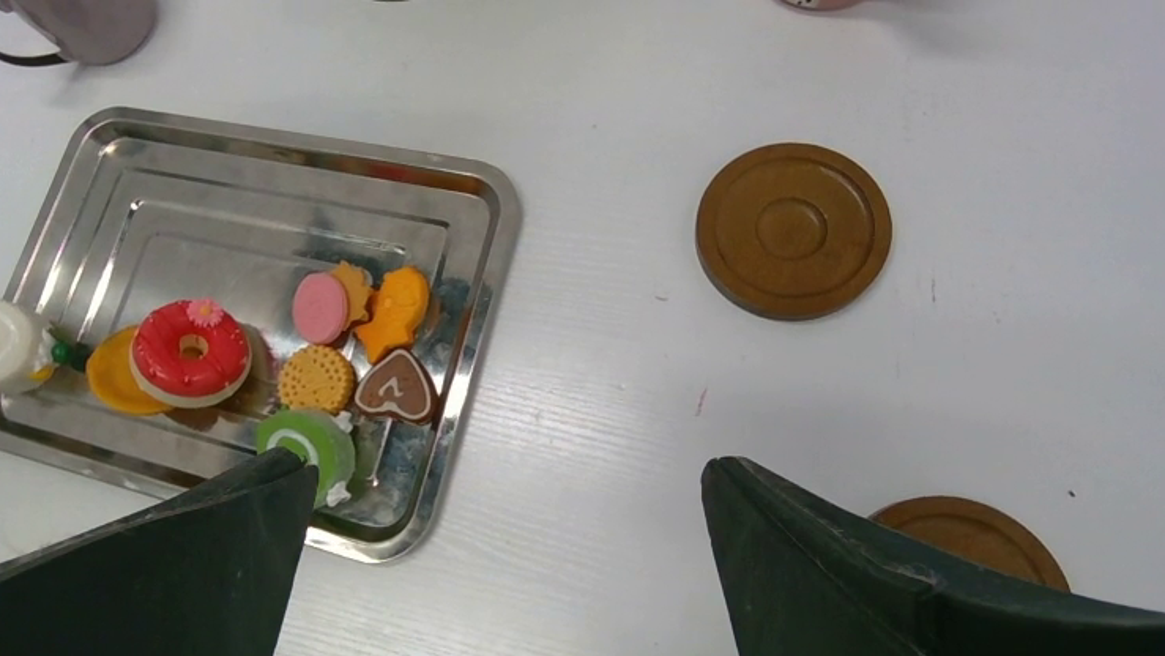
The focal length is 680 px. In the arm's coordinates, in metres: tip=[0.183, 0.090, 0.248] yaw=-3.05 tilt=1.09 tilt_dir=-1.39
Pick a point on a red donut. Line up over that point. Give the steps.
Red donut: at (189, 346)
Going straight down, the gripper lands at: (585, 497)
Error right in the picture: about -0.243 m
Error up in the picture: about 0.093 m
Picture right, in the arm's axes = (cos(yaw), sin(yaw)) = (cos(-3.05), sin(-3.05)) = (-0.996, -0.091)
Picture up, in the arm's axes = (-sin(yaw), cos(yaw)) = (0.091, -0.996)
Move = error right * picture right + error up * picture up = -0.243 * (-0.996, -0.091) + 0.093 * (0.091, -0.996) = (0.250, -0.071) m
New position = tip + move = (0.183, 0.090) + (0.250, -0.071) = (0.433, 0.019) m
Distance to move = sqrt(0.250^2 + (-0.071)^2) = 0.260 m
Lined up already (within 0.02 m)? 0.260 >= 0.02, so no
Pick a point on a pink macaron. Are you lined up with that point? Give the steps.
Pink macaron: at (319, 295)
Going straight down, the gripper lands at: (585, 497)
Error right in the picture: about -0.162 m
Error up in the picture: about 0.124 m
Picture right, in the arm's axes = (cos(yaw), sin(yaw)) = (cos(-3.05), sin(-3.05)) = (-0.996, -0.091)
Picture up, in the arm's axes = (-sin(yaw), cos(yaw)) = (0.091, -0.996)
Move = error right * picture right + error up * picture up = -0.162 * (-0.996, -0.091) + 0.124 * (0.091, -0.996) = (0.173, -0.109) m
New position = tip + move = (0.183, 0.090) + (0.173, -0.109) = (0.356, -0.019) m
Distance to move = sqrt(0.173^2 + (-0.109)^2) = 0.204 m
Lined up (within 0.02 m)? 0.204 >= 0.02, so no
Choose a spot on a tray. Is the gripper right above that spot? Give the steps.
Tray: at (199, 208)
Going straight down, the gripper lands at: (585, 497)
Error right in the picture: about -0.268 m
Error up in the picture: about 0.200 m
Picture right, in the arm's axes = (cos(yaw), sin(yaw)) = (cos(-3.05), sin(-3.05)) = (-0.996, -0.091)
Picture up, in the arm's axes = (-sin(yaw), cos(yaw)) = (0.091, -0.996)
Move = error right * picture right + error up * picture up = -0.268 * (-0.996, -0.091) + 0.200 * (0.091, -0.996) = (0.285, -0.175) m
New position = tip + move = (0.183, 0.090) + (0.285, -0.175) = (0.468, -0.085) m
Distance to move = sqrt(0.285^2 + (-0.175)^2) = 0.334 m
Lined up (within 0.02 m)? 0.334 >= 0.02, so no
